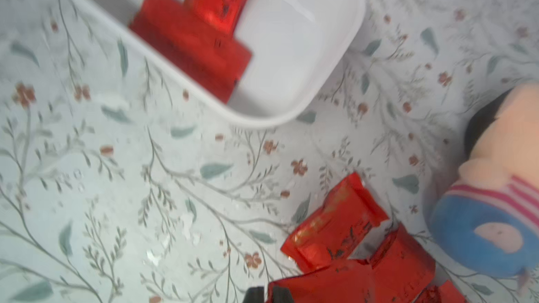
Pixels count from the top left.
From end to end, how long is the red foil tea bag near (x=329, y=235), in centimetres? 9.2 cm.
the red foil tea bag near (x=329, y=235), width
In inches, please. 1.9 in.
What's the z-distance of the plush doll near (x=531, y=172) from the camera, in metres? 0.191 m.
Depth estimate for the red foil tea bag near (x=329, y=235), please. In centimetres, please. 20.9 cm.
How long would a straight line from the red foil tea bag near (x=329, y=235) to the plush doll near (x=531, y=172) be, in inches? 6.8 in.
